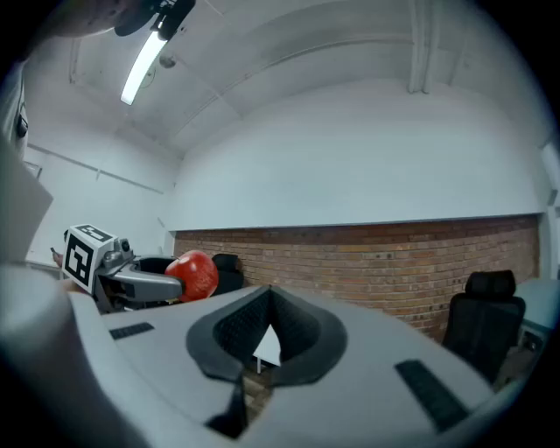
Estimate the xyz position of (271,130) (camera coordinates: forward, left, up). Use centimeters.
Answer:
(127.6, 5.6, 101.3)

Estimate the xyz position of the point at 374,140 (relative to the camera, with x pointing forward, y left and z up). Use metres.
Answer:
(0.797, -0.770, 0.651)

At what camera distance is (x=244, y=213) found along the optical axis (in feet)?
3.97

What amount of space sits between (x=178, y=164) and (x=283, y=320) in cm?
325.0

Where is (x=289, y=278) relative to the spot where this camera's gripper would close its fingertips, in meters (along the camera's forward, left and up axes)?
(0.946, -0.110, -0.410)

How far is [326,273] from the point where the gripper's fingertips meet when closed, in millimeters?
966

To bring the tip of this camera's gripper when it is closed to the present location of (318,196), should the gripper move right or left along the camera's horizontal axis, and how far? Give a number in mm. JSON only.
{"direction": "right", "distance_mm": 313}

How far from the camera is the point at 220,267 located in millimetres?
1235

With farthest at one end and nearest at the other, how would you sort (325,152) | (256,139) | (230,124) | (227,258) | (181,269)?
(230,124) > (256,139) > (227,258) > (325,152) > (181,269)

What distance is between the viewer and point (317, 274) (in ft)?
3.15

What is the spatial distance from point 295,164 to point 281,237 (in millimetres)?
649

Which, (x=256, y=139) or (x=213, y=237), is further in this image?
(x=213, y=237)

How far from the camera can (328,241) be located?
971 millimetres

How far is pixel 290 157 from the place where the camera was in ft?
3.60

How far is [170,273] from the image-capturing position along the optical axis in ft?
0.47

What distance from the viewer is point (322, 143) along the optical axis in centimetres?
99.0

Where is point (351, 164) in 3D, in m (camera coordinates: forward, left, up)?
(0.858, -0.552, 0.440)

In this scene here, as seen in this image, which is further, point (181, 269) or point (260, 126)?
point (260, 126)

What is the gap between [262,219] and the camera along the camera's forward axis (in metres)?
1.11

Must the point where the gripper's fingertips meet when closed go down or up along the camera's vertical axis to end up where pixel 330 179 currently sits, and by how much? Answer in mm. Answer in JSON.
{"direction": "up", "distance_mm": 374}

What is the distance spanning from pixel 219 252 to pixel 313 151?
1.45 metres

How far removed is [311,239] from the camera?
3.394ft

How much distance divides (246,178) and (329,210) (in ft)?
2.86

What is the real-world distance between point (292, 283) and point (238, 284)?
1.603 feet

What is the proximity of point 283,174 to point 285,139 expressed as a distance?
15.98 inches

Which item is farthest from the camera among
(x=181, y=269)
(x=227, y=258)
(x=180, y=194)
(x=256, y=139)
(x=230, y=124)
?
(x=180, y=194)
